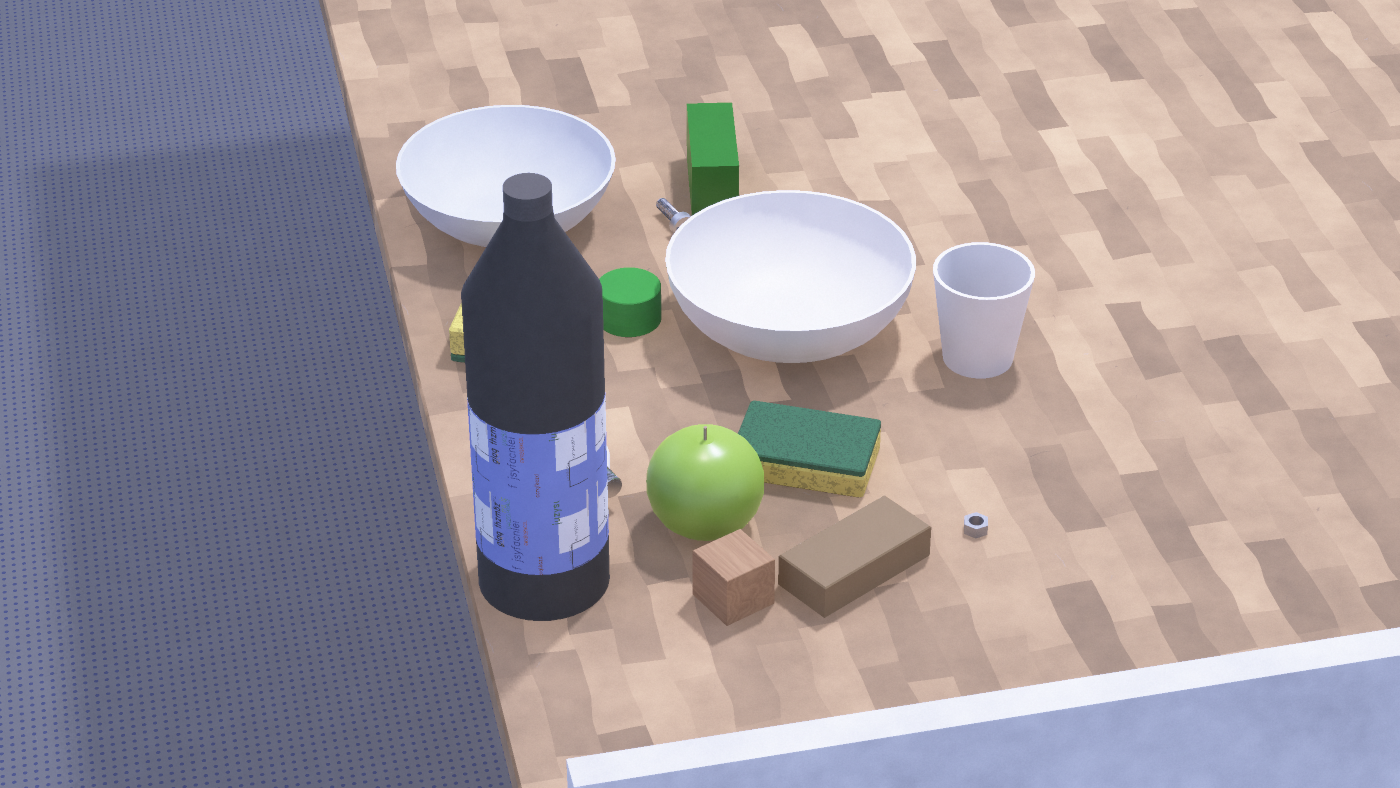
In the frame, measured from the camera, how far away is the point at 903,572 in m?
1.93

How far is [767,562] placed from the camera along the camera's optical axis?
1878mm

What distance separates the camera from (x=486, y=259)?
5.776 feet

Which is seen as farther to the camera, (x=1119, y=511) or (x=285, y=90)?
(x=285, y=90)

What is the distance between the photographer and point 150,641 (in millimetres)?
2917

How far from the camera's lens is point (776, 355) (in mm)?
2072

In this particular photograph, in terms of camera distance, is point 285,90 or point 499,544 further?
point 285,90

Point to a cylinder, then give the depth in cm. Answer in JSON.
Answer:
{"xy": [631, 302], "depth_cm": 212.8}

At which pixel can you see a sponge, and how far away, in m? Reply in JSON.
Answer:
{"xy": [813, 447], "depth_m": 1.998}

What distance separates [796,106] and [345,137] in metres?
1.39

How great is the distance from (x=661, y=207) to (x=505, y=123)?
0.496 ft

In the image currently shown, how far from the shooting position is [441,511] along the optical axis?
308.4 centimetres

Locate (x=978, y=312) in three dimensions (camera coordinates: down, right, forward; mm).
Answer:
(-58, 200, 2059)

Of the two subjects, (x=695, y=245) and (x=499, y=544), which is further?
(x=695, y=245)

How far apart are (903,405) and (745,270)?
0.19 metres

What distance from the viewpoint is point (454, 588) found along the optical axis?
2.98 meters

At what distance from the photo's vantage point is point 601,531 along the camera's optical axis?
187.8 centimetres

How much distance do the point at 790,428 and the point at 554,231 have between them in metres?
0.33

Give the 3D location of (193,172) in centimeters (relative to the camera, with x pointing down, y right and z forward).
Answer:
(-28.0, -64.0, 362.7)
